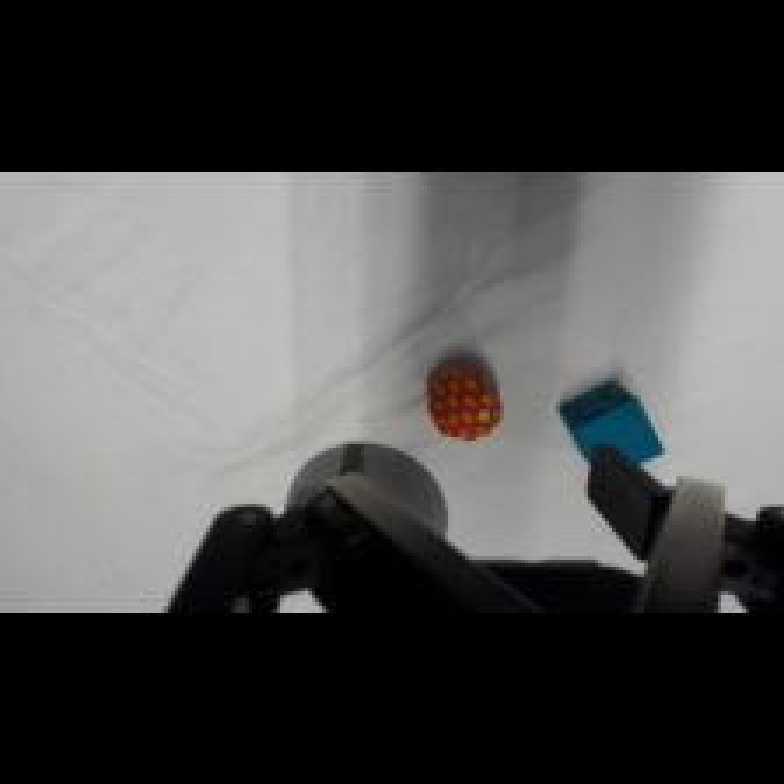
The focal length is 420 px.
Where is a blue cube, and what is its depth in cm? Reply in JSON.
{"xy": [614, 421], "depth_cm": 34.9}
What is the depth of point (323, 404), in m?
0.423
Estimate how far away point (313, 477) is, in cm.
42.7
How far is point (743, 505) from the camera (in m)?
0.418
